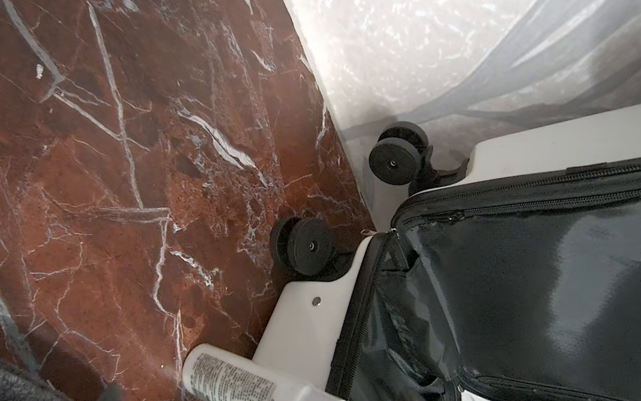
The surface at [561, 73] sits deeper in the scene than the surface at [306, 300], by 7.5 centimetres.
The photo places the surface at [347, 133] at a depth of 54.1 centimetres.
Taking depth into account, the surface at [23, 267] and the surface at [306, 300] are 23.7 centimetres apart.
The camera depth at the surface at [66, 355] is 18.9 centimetres.
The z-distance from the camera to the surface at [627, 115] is 34.4 centimetres.
